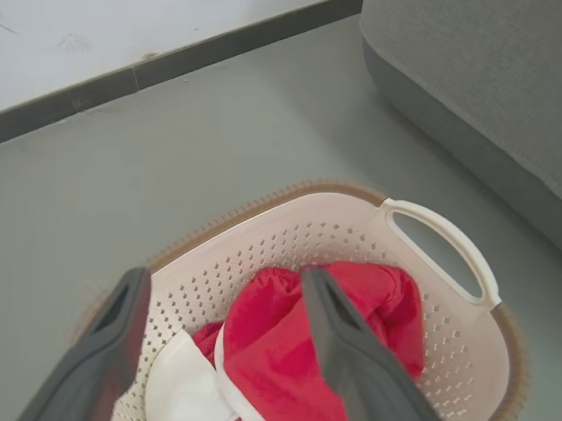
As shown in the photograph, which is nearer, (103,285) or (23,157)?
(103,285)

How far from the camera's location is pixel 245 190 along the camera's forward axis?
0.548 meters

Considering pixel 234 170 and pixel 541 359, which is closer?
pixel 541 359

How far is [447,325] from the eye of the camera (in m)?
0.337

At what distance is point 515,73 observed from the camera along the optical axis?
1.316 ft

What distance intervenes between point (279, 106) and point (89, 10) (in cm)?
31.9

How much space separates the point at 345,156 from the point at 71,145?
424 mm

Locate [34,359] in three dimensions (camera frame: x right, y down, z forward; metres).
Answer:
(-0.275, 0.168, 0.394)

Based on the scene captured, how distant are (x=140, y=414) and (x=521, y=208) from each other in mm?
480

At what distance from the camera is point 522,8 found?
37.4cm

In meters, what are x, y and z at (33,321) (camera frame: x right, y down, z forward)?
(-0.291, 0.131, 0.417)

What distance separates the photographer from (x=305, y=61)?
2.374 feet

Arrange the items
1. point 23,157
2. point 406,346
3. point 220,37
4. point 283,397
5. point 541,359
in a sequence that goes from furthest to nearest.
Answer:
point 220,37 > point 23,157 > point 541,359 > point 406,346 > point 283,397

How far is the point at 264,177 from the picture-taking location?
0.564 metres

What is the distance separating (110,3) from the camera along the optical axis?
0.539 meters

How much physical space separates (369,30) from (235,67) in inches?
10.27

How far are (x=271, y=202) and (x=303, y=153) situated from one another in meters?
0.266

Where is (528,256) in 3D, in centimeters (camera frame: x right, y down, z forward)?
(31.4, 5.9, 51.9)

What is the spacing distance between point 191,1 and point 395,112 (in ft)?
1.230

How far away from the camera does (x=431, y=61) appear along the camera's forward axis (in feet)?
1.563

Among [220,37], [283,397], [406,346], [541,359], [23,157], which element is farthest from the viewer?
[220,37]

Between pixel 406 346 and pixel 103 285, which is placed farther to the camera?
pixel 103 285

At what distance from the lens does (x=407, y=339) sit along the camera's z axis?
1.195ft
